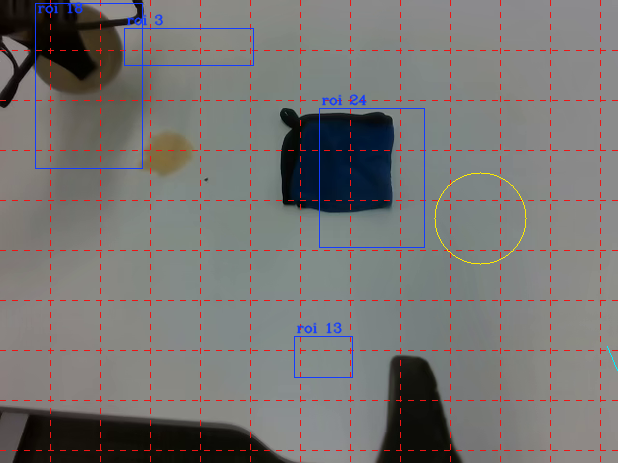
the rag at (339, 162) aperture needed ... 108 mm
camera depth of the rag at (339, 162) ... 577 mm
